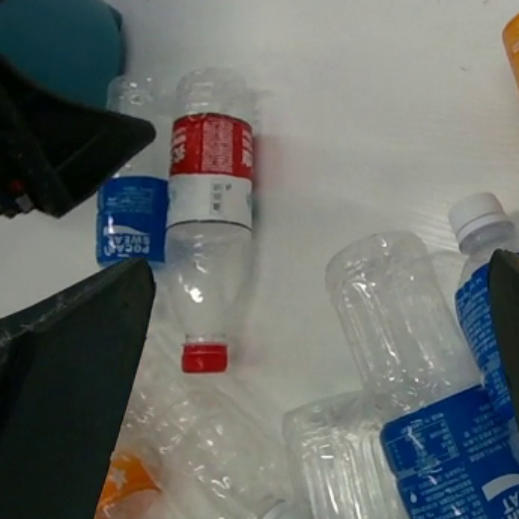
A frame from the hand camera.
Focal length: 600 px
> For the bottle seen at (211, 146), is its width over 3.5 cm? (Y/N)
Y
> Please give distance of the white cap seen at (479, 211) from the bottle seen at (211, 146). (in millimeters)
Around 205 mm
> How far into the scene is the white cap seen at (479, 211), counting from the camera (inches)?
Around 12.5 in
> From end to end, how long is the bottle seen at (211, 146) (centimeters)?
Around 22.2 cm
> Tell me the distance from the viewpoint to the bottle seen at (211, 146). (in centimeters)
Around 42.9 cm
